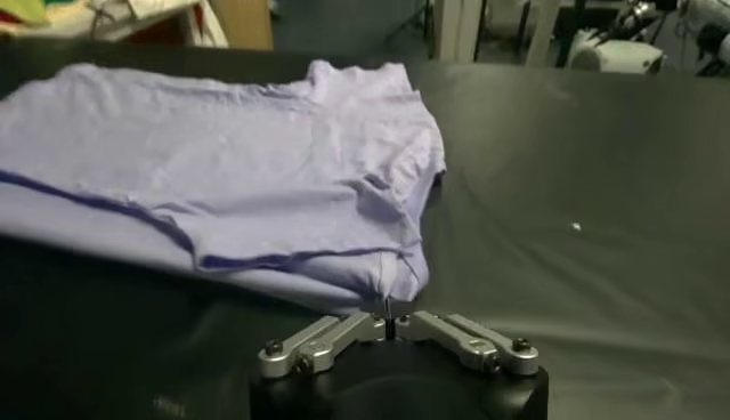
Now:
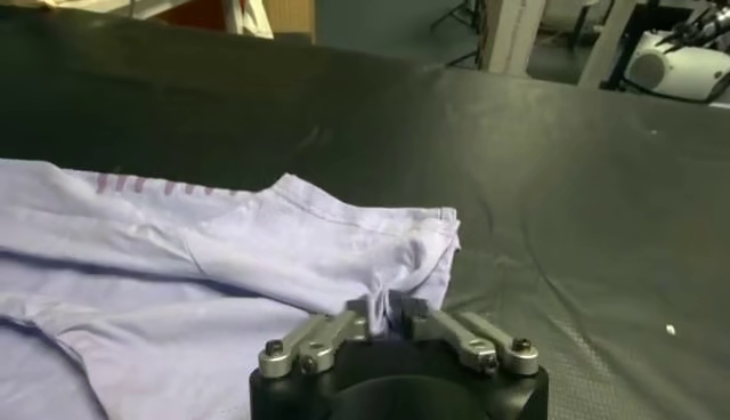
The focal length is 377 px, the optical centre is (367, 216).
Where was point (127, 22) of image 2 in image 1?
[88, 45]
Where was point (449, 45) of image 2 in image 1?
[404, 55]
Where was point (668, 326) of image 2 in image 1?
[576, 226]
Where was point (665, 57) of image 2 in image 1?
[598, 51]
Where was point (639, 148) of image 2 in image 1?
[556, 106]
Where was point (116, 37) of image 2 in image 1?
[83, 55]
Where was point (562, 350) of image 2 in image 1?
[493, 250]
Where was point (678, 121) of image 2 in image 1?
[588, 84]
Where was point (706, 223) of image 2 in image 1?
[607, 154]
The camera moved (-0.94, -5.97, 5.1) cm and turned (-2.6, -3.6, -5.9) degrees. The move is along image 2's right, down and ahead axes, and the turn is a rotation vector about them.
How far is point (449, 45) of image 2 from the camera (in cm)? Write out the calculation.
Same point in image 1: (404, 55)
Lens distortion: small
Without the rotation = (404, 55) rotated by (2.6, 3.6, 5.9) degrees = (447, 39)
Shift in y = 39 - 45 = -6 px, too small to triangulate
Depth by eye: about 279.0 cm
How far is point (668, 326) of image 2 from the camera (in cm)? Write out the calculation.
Same point in image 1: (576, 226)
Lens distortion: small
Without the rotation = (576, 226) rotated by (2.6, 3.6, 5.9) degrees = (606, 232)
Shift in y = 232 - 326 = -94 px
Pixels from centre = 232 - 216 = 16 px
Depth = (focal length * move down - pixels from centre * move ahead) / shift = (377 * (-5.97) - 16 * 5.1) / (-94) = (-2250.69 - 81.6) / (-94) = -2332.29 / (-94) = 24.8 cm
